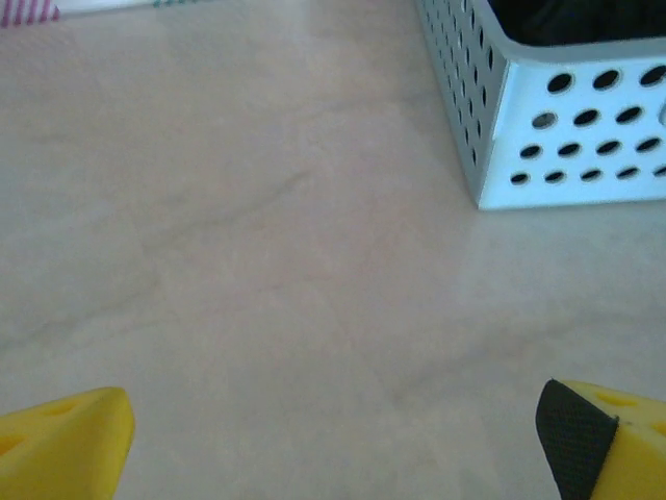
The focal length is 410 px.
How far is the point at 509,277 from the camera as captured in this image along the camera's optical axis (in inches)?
6.84

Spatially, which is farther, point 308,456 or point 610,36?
point 610,36

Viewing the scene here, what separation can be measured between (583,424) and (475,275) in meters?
0.102

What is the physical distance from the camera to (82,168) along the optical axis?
0.245 metres

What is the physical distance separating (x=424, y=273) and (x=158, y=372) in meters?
0.118

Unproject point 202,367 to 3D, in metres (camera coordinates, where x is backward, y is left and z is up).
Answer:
(-0.163, 0.050, -0.046)

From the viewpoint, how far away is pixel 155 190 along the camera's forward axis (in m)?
0.227

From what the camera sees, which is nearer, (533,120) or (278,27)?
(533,120)

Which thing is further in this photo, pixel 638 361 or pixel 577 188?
pixel 577 188

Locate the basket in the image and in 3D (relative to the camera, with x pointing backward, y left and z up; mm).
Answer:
(562, 135), at (-152, -88, 43)

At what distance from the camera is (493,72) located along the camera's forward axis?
142 millimetres

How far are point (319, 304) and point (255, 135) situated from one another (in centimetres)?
12.4

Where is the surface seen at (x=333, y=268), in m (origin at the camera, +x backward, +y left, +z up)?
(-0.185, -0.002, -0.008)

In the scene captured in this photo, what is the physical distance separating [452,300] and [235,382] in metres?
0.093

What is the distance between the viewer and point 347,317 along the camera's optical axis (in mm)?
170

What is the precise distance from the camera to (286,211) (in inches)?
8.19

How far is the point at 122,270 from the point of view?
196mm

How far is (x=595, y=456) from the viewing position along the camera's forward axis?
0.074 m
